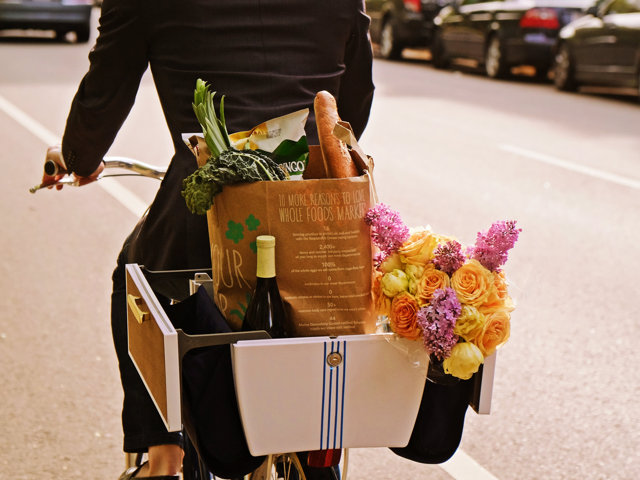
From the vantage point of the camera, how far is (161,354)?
1.90 meters

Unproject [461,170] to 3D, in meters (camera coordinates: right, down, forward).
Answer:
(1.18, -0.58, 9.08)

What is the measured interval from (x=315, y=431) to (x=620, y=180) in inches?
286

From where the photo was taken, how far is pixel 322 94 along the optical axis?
2.09 metres

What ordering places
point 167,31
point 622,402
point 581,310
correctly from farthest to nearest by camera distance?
1. point 581,310
2. point 622,402
3. point 167,31

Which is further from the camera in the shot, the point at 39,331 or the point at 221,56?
the point at 39,331

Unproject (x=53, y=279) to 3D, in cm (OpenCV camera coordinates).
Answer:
(-150, 22, 597)

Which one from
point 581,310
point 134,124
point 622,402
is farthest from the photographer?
point 134,124

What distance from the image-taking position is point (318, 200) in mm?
1875

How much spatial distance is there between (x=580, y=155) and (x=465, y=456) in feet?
21.1

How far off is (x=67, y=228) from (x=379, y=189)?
2.42m

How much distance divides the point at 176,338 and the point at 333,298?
0.29 m

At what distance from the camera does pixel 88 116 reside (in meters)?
2.46

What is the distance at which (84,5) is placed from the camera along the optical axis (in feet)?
67.3

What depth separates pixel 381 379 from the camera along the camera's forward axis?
1925 millimetres

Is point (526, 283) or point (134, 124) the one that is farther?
point (134, 124)

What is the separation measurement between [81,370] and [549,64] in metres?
13.2

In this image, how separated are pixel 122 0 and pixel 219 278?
74 centimetres

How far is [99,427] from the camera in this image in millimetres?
4107

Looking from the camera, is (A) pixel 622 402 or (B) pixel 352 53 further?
(A) pixel 622 402

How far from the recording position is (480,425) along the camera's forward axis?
422 cm

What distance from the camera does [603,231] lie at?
7.09m

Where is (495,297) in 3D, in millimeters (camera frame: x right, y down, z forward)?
(307, 100, 1891)
